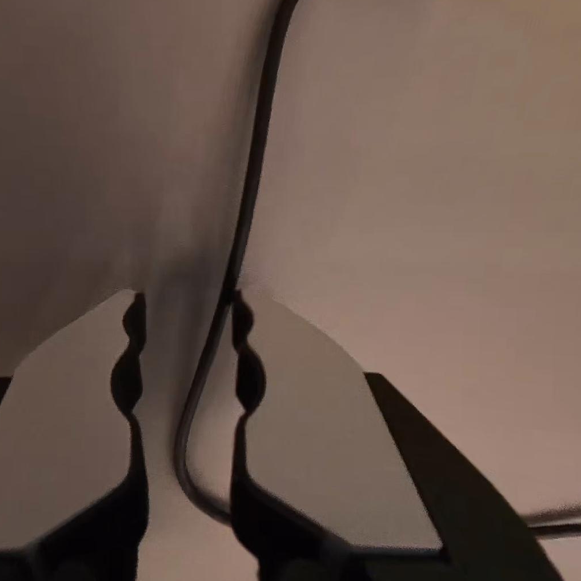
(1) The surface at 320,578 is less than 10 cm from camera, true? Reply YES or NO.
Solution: YES
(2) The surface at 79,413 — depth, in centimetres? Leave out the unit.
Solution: 7.8
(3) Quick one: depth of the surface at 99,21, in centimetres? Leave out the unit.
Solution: 13.4
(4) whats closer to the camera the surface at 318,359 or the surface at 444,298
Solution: surface at 318,359
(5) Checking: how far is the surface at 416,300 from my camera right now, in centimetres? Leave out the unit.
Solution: 17.0
